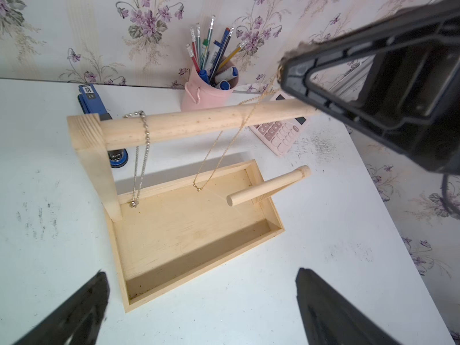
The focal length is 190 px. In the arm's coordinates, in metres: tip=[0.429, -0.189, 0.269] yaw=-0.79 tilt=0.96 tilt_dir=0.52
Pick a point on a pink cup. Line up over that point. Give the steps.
Pink cup: pixel (202, 96)
Where the gripper would land: (152, 271)
Error right in the image ≈ 0.050 m
Error up in the image ≈ 0.281 m
Image right, in the arm's axes = (cos(yaw), sin(yaw)) = (cos(-0.79), sin(-0.79)) = (0.704, -0.710)
Image up, in the arm's axes = (-sin(yaw), cos(yaw)) = (0.710, 0.704)
Move = error right · image right + error up · image up = 0.050 · (0.704, -0.710) + 0.281 · (0.710, 0.704) = (0.235, 0.162) m
New position = tip + move = (0.429, -0.189) + (0.235, 0.162) = (0.664, -0.027) m
Distance to move = √(0.235² + 0.162²) = 0.285 m
Lined up already (within 0.02 m)? 0.285 ≥ 0.02, so no
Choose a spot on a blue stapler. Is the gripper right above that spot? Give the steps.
Blue stapler: pixel (91, 103)
Where the gripper would land: (152, 271)
Error right in the image ≈ -0.135 m
Error up in the image ≈ 0.245 m
Image right, in the arm's axes = (cos(yaw), sin(yaw)) = (cos(-0.79), sin(-0.79)) = (0.704, -0.710)
Image up, in the arm's axes = (-sin(yaw), cos(yaw)) = (0.710, 0.704)
Move = error right · image right + error up · image up = -0.135 · (0.704, -0.710) + 0.245 · (0.710, 0.704) = (0.079, 0.268) m
New position = tip + move = (0.429, -0.189) + (0.079, 0.268) = (0.508, 0.079) m
Distance to move = √(0.079² + 0.268²) = 0.279 m
Lined up (within 0.02 m)? 0.279 ≥ 0.02, so no
